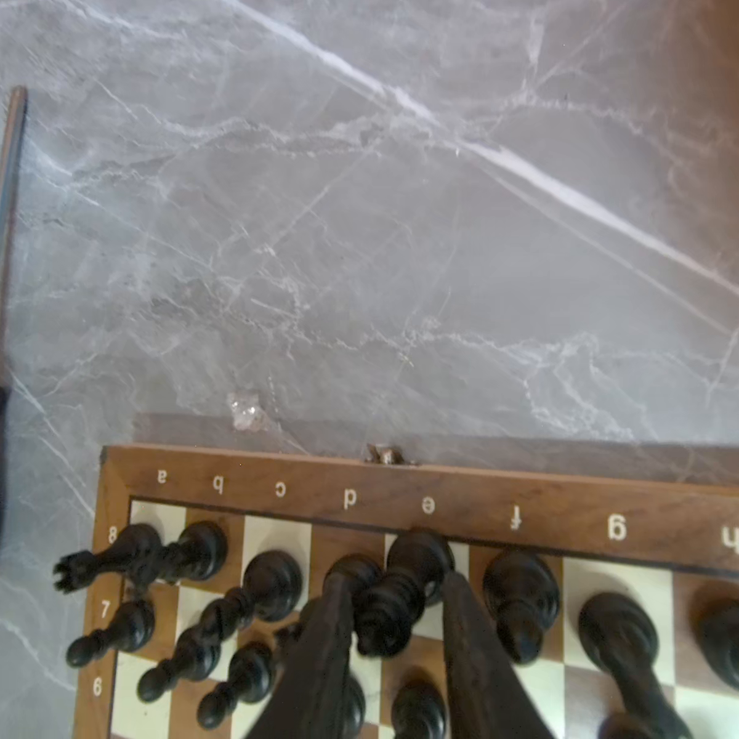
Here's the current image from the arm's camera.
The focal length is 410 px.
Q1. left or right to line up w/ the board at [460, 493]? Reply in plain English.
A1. Relative to the end effector, the board at [460, 493] falls on the right.

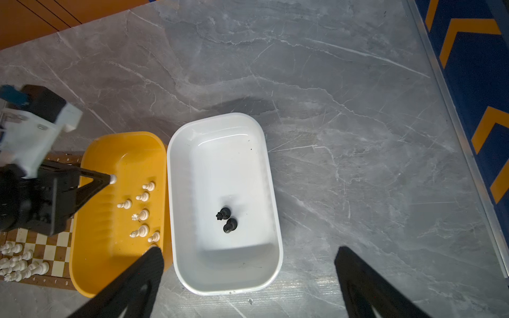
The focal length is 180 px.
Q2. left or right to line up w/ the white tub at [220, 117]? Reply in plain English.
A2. Relative to the end effector, the white tub at [220, 117] falls on the left.

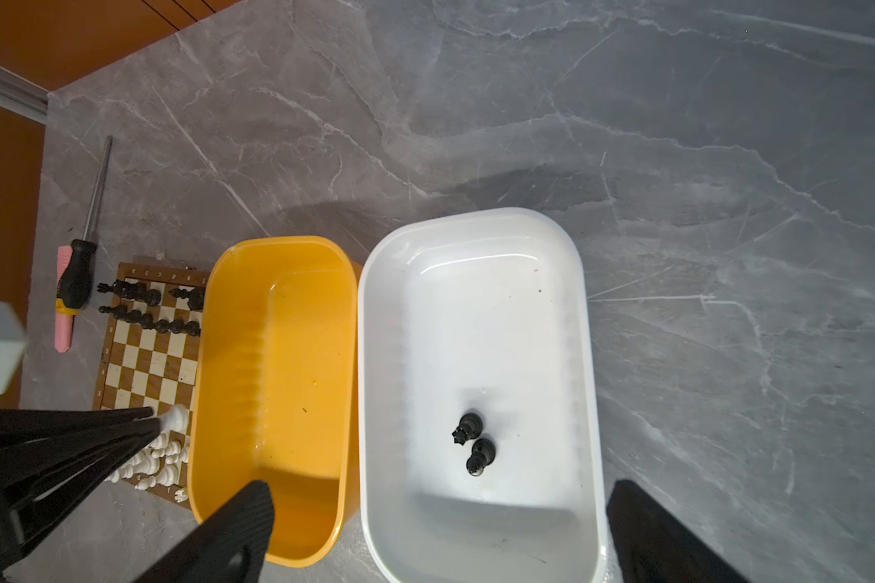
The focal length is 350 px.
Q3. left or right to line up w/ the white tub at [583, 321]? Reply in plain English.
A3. Relative to the end effector, the white tub at [583, 321] falls on the right.

